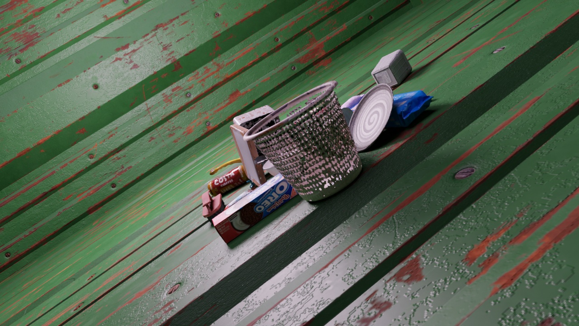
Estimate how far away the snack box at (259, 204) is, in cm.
97.8
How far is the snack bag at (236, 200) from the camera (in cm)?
115.2
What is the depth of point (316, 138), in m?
1.00
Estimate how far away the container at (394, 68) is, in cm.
141.2
